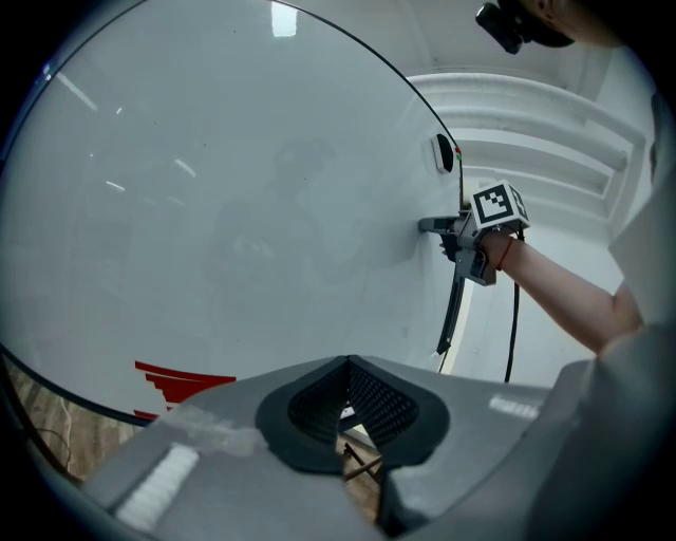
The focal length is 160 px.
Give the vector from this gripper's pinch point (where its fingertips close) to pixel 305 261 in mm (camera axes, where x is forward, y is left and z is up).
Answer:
(85, 51, 67)

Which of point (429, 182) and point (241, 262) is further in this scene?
point (429, 182)

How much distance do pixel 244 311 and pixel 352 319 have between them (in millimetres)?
155

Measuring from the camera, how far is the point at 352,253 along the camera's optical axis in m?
0.232

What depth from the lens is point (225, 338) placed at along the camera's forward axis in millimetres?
150

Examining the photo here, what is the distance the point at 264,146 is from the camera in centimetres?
15.0

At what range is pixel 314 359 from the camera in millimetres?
214

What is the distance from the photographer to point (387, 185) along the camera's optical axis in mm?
260

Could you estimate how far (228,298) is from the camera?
0.150m

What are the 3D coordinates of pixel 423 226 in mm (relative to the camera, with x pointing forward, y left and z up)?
(306, -172, 95)

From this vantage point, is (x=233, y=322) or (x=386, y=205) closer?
(x=233, y=322)

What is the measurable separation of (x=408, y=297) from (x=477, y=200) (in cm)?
22.3

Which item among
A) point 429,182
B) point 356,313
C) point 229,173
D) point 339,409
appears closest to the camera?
point 339,409

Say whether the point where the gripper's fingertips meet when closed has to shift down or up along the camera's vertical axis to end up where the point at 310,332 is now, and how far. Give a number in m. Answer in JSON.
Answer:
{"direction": "down", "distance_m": 0.029}

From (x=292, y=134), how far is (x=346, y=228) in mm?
149

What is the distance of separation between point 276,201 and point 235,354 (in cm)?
18.6

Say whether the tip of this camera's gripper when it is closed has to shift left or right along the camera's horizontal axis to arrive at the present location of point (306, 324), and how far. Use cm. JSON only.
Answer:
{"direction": "left", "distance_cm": 5.3}

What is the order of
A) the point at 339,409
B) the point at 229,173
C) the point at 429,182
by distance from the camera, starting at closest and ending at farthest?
the point at 339,409 → the point at 229,173 → the point at 429,182

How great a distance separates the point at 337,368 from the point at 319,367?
0.036 ft

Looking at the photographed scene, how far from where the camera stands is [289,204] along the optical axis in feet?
0.579

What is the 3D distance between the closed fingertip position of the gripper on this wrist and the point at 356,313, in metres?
0.139

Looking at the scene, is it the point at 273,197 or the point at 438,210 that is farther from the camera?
the point at 438,210

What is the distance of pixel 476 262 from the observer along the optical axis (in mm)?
216

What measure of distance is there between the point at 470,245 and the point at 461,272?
0.171 ft

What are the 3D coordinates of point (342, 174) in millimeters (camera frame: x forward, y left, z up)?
(210, -3, 141)

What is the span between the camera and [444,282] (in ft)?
1.386

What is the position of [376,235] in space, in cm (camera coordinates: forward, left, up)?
(25.5, -5.9, 6.1)
